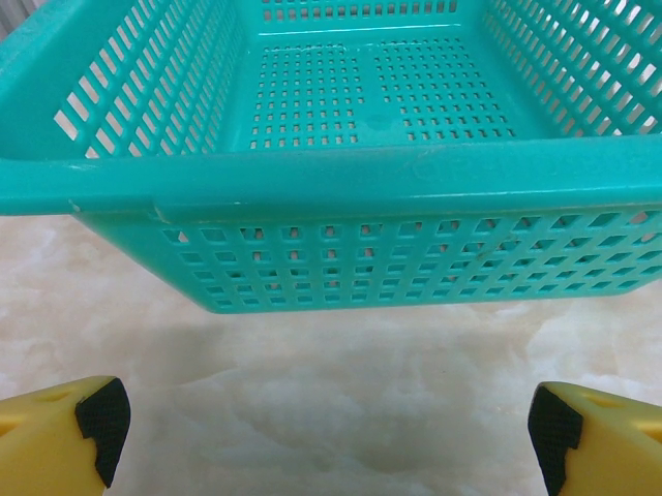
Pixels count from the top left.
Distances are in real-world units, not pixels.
Query: Say how far the point at (x=447, y=193) is from the point at (x=341, y=114). Reply in plain English.
Result: Roughly 21.7 cm.
Query: please estimate depth for the point at (x=341, y=114)
Reply in plain English.
Result: It's 27.4 cm away.
Query: I need to know: is the point at (x=542, y=257) nearer the camera than the point at (x=447, y=193) is?
Result: No
Query: Guess how far the point at (x=60, y=207) is from the lens. Reply in plain English.
Result: About 7.8 cm.
Query: Camera-to-point at (x=373, y=244) range? Reply in plain English.
Result: About 11.7 cm from the camera.
